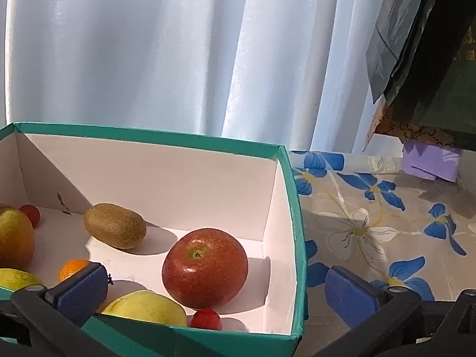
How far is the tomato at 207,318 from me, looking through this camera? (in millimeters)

approx. 237 mm

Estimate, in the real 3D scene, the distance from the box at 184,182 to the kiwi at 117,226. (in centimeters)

approx. 7.5 cm

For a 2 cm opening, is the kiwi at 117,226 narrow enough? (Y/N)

N

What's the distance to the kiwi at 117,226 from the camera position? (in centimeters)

approx. 30.3 cm

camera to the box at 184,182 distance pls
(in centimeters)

approx. 32.8 cm

